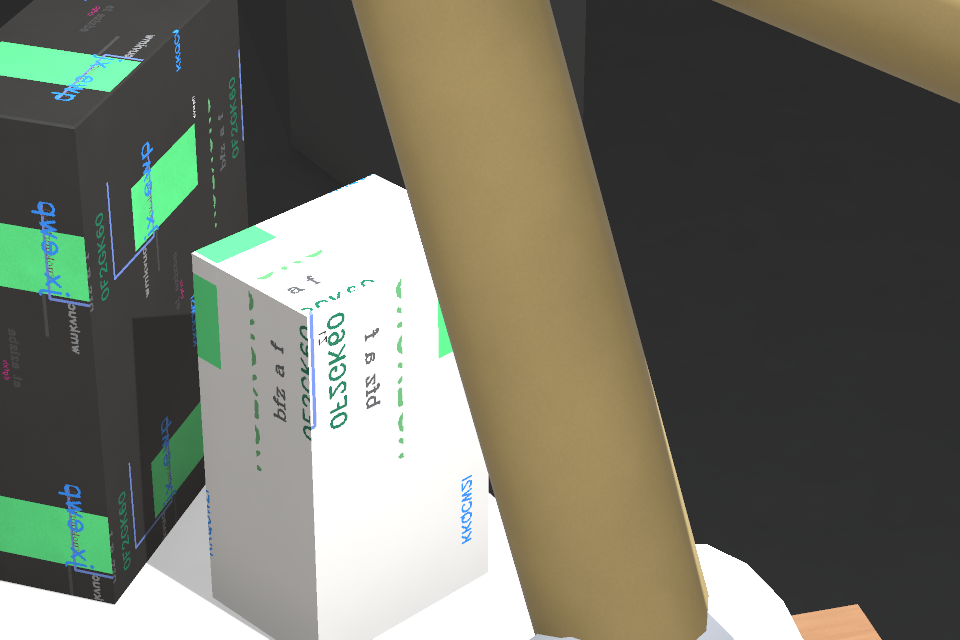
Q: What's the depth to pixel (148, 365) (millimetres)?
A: 997
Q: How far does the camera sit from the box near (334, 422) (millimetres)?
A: 923
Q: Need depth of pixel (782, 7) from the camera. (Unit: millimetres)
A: 569
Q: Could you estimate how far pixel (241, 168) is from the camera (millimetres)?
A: 1056
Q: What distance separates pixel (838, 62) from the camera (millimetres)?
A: 2867
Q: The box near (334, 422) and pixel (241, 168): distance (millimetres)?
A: 171
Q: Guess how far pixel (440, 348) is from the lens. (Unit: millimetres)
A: 950
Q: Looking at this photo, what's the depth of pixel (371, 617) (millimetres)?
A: 980
